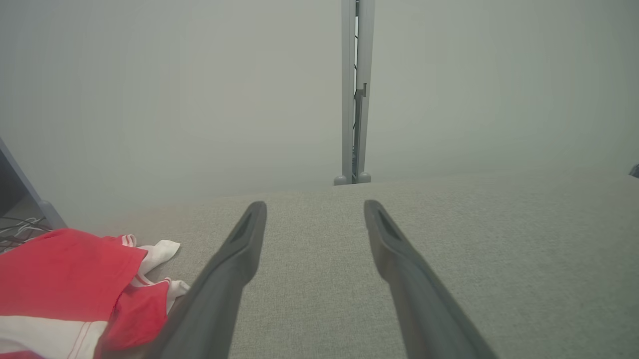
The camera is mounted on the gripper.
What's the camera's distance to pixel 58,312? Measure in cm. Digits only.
18.4
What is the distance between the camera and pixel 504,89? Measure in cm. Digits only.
65.4
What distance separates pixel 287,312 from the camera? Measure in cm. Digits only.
24.1
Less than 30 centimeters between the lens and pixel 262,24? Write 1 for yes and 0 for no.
0
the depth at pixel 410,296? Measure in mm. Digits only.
65
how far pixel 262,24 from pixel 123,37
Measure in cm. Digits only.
31.4
